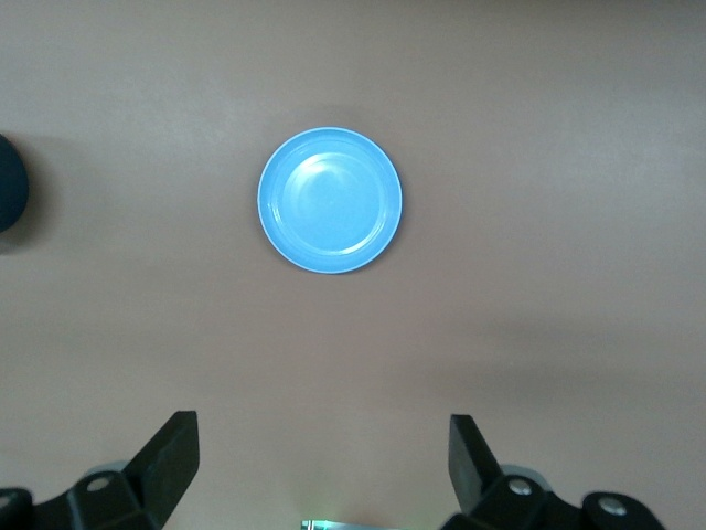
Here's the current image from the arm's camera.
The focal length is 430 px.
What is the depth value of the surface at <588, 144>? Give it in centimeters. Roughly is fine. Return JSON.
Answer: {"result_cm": 58}
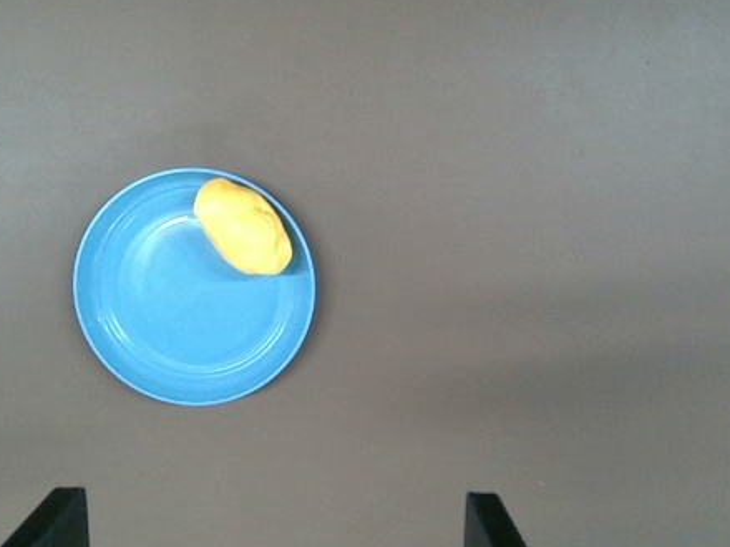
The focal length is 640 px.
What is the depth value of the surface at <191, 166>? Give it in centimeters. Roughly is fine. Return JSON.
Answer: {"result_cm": 53}
